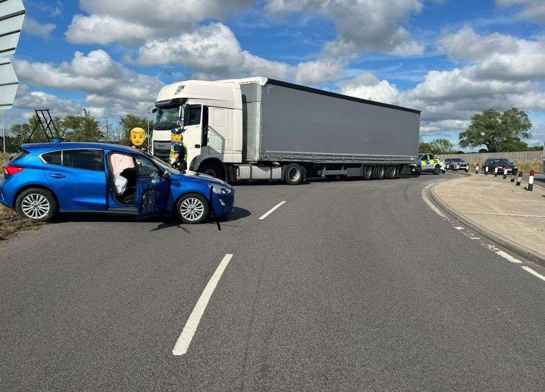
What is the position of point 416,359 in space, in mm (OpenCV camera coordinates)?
(1088, 1243, 3533)

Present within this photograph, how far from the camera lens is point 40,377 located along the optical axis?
313 cm

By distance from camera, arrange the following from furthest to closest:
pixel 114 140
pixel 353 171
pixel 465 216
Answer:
pixel 114 140
pixel 353 171
pixel 465 216

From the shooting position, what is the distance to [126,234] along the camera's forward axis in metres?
8.20

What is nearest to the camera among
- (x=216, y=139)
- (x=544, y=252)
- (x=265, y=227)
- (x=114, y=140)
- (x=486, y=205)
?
(x=544, y=252)

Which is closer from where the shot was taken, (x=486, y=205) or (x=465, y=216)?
(x=465, y=216)

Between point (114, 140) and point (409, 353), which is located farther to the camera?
point (114, 140)

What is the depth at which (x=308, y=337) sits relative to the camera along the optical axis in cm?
389

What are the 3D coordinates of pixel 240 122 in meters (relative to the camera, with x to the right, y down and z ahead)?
(-1.19, -2.77, 17.53)

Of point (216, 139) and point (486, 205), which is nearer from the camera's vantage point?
point (486, 205)

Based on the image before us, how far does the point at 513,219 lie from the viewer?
1091 centimetres

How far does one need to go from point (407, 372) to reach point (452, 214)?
954 centimetres

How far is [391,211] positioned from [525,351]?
8994 mm

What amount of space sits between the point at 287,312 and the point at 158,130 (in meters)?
13.3

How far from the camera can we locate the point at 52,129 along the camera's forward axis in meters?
53.2

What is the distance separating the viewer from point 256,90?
17.8m

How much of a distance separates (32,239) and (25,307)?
3.50m

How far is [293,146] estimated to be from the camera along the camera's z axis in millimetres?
19781

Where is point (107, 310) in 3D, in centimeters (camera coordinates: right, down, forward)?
(-156, 109, 441)

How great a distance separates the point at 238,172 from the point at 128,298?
1320 cm

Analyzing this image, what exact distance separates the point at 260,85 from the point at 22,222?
36.2ft

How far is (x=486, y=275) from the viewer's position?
6121mm

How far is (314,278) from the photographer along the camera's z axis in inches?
224
